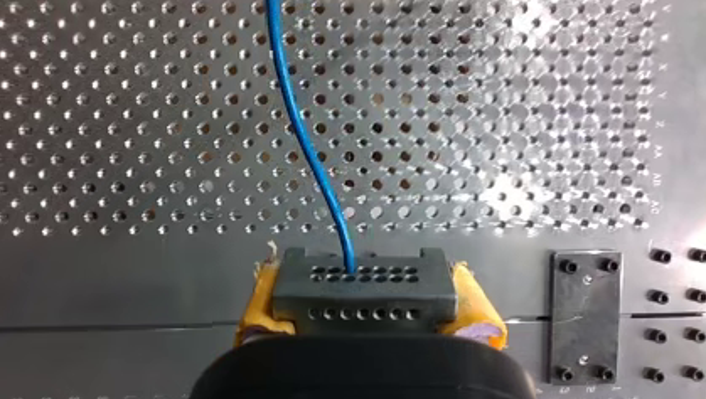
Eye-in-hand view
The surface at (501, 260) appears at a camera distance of 14.5 inches.
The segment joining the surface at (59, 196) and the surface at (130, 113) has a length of 3.0 inches.
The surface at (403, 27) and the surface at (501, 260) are 7.0 inches apart.
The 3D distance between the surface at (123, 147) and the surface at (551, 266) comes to 12.4 inches.
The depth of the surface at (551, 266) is 14.5 inches.
